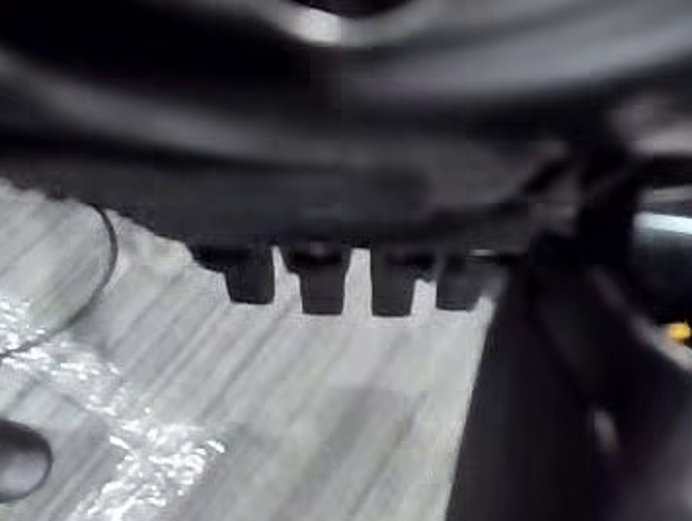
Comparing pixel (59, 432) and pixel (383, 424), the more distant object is pixel (383, 424).
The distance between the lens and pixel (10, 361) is 58.1cm.
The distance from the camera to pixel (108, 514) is 55.5cm.
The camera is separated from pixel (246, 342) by 65.2cm.
